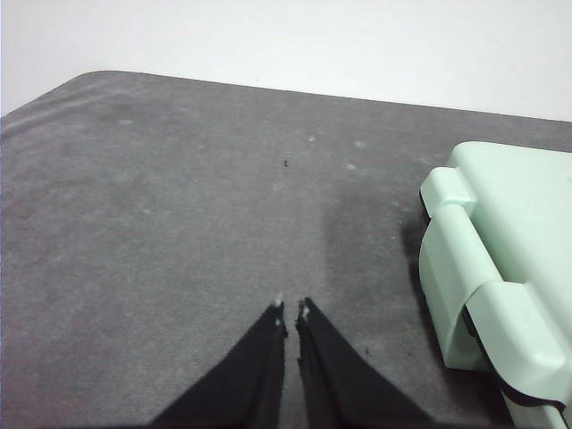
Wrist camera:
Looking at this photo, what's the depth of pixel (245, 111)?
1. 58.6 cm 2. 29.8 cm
1. 58.6 cm
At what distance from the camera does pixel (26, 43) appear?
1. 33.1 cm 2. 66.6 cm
2. 66.6 cm
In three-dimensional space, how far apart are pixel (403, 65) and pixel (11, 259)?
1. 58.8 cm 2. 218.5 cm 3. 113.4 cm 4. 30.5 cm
1. 58.8 cm
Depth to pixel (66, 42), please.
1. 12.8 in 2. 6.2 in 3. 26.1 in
3. 26.1 in
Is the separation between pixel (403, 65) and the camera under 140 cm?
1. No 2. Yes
2. Yes
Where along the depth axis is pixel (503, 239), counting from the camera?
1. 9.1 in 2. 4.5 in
1. 9.1 in
